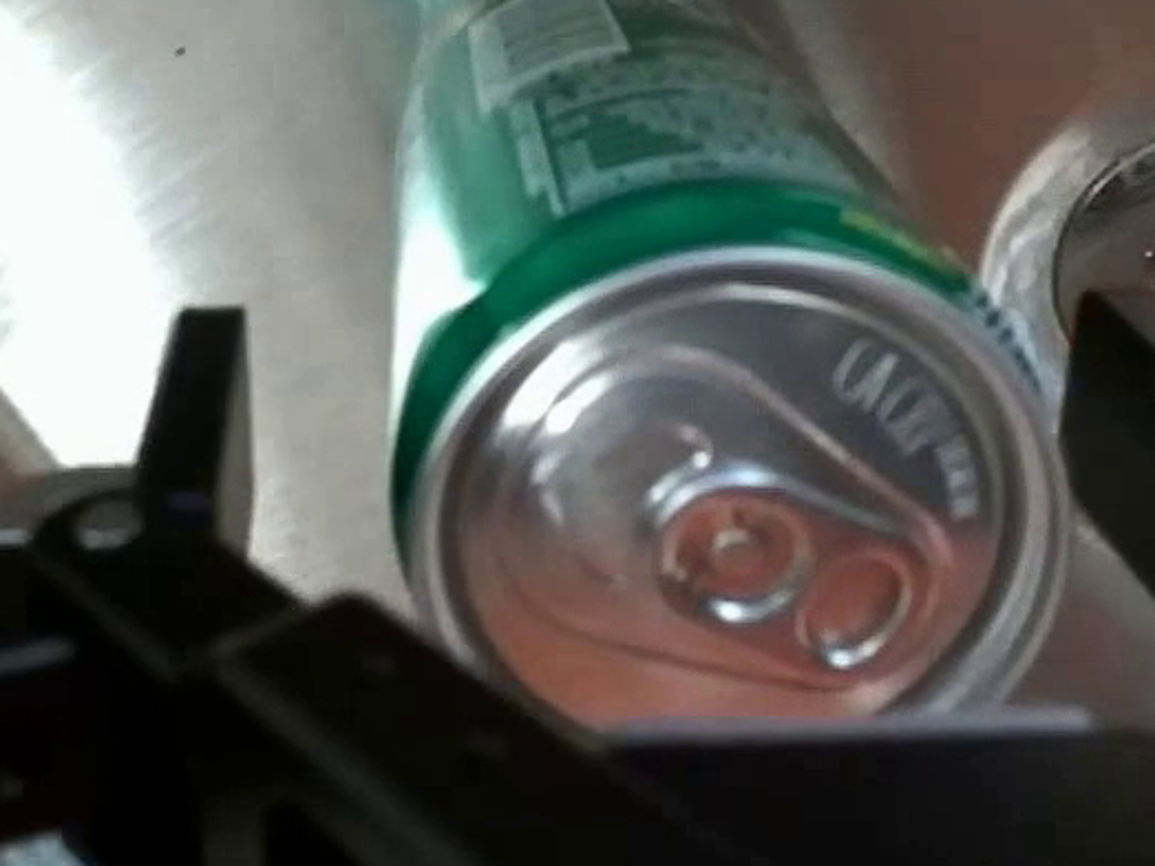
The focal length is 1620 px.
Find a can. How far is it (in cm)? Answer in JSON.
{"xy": [732, 509], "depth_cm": 13.6}
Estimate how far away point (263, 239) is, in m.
0.226
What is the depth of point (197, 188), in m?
0.223
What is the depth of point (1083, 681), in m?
0.251
